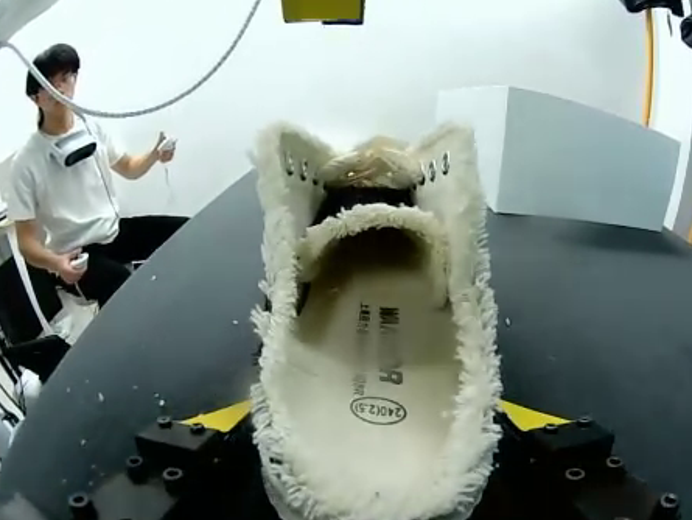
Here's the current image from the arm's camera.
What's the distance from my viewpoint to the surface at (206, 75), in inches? About 50.2 inches.
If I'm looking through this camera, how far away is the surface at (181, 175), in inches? Close to 59.1 inches.
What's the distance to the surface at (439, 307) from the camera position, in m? Depth: 0.140 meters.
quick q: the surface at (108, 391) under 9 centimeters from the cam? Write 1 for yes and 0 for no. 0
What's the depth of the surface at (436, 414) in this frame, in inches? Its depth is about 3.5 inches.
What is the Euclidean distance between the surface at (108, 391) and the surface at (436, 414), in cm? roughly 16.1 centimeters
